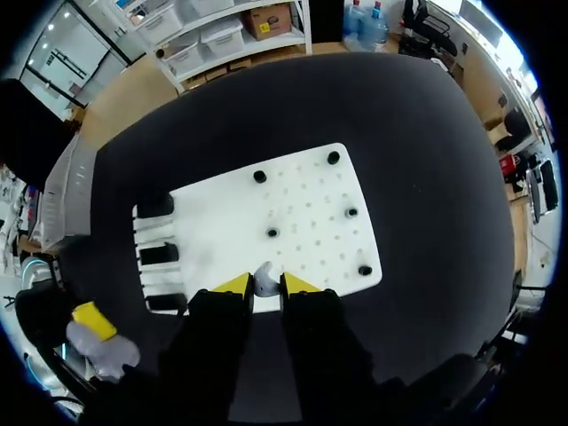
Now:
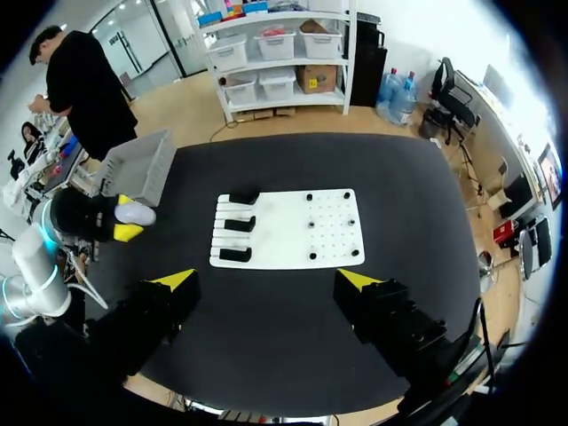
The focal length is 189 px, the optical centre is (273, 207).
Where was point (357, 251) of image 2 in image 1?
[368, 268]
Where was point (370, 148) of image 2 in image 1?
[354, 71]
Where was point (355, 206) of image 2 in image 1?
[353, 175]
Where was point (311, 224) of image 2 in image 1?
[274, 230]
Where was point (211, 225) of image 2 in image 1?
[137, 254]
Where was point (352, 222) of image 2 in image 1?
[353, 211]
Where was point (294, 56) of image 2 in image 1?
[234, 4]
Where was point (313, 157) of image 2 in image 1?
[260, 101]
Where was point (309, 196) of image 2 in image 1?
[258, 174]
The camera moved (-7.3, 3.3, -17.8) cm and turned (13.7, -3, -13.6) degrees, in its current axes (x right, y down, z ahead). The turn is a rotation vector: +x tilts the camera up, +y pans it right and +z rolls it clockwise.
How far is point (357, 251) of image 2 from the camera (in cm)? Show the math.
Match in image 1: (368, 268)
Lens distortion: too large to triangulate
Estimated depth ≈ 31.0 cm
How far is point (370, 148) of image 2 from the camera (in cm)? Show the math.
Match in image 1: (354, 71)
Lens distortion: too large to triangulate
Estimated depth ≈ 42.8 cm
